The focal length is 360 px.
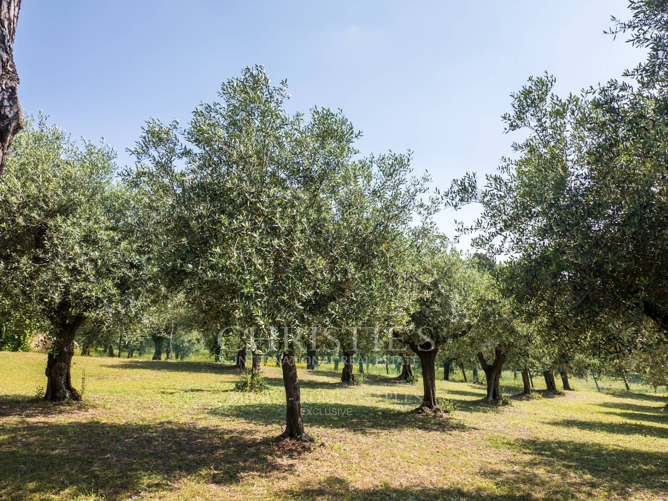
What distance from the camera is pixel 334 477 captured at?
11.4 meters

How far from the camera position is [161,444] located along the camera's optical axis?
1386 cm

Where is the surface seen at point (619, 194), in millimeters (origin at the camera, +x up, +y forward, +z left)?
(1346, 8724, -6814)

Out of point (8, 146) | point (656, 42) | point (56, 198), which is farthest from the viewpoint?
point (56, 198)

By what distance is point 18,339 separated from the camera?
4309 cm

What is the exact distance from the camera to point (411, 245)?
16728mm

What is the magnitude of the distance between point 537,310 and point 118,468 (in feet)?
44.9

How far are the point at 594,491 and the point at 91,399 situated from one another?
960 inches

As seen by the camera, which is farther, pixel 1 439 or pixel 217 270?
pixel 1 439

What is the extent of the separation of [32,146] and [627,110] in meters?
22.4

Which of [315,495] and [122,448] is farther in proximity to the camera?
[122,448]

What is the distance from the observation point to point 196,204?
1200cm

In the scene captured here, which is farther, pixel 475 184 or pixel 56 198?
pixel 56 198

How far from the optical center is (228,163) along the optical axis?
12.4 meters

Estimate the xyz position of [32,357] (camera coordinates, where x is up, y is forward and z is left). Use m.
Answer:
(-11.20, 37.50, 31.52)

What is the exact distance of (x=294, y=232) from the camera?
11.1m

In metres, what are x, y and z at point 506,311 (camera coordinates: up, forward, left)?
(-3.34, 19.90, -9.44)

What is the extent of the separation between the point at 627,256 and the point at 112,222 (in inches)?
788

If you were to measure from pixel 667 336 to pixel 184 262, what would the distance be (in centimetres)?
1344

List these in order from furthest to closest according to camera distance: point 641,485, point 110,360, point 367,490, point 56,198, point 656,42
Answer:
point 110,360, point 56,198, point 641,485, point 367,490, point 656,42

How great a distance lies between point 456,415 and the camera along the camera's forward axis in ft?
77.2

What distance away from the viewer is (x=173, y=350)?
256 ft

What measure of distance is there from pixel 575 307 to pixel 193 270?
1061 cm
